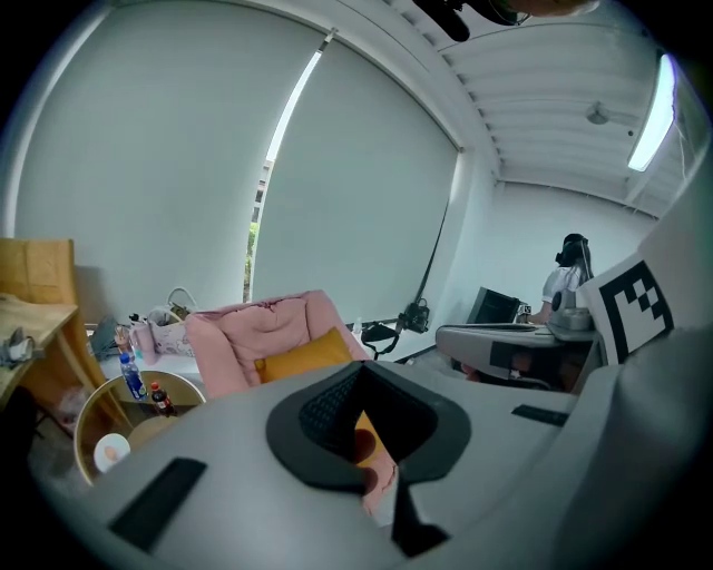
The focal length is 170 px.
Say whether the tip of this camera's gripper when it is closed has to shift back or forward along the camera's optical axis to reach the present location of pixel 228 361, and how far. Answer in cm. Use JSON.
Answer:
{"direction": "forward", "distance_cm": 27.3}

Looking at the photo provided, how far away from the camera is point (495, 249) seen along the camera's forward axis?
2.108 metres

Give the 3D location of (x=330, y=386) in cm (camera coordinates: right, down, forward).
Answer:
(-1.4, 5.2, 7.5)

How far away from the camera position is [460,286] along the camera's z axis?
203.7 cm

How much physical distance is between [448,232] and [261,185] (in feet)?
5.909

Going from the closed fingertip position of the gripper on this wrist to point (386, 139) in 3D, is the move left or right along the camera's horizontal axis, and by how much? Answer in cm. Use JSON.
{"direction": "right", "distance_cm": 18.6}

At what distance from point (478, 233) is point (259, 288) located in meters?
2.512

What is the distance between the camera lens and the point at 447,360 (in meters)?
2.017

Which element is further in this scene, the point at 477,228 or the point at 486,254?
the point at 486,254

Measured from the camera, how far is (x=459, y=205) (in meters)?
1.608

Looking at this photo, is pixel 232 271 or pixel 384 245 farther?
pixel 384 245

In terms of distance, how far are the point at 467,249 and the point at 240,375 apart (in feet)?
7.557

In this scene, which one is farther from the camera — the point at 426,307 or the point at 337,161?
the point at 426,307

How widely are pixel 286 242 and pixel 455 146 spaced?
6.852 feet

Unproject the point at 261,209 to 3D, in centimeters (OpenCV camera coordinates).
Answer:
(-48.9, -36.2, 73.6)

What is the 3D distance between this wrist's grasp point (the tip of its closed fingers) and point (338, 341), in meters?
0.647

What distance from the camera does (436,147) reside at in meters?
1.299

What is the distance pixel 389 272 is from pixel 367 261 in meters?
0.303

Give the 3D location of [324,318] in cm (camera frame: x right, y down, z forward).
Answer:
(-16.3, 17.7, 78.2)

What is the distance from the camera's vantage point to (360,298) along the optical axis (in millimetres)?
1364

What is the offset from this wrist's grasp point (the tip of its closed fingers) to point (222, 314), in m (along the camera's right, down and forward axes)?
(-0.442, 0.051, 0.334)

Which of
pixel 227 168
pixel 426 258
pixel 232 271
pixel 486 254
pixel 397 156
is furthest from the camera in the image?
pixel 486 254

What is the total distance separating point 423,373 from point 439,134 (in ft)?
6.823

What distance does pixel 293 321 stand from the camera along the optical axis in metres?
0.664

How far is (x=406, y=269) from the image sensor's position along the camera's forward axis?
1613mm

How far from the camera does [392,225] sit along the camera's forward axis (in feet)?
4.281

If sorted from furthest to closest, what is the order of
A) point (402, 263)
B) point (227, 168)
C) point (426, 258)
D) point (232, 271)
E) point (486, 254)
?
point (486, 254) > point (426, 258) > point (402, 263) > point (232, 271) > point (227, 168)
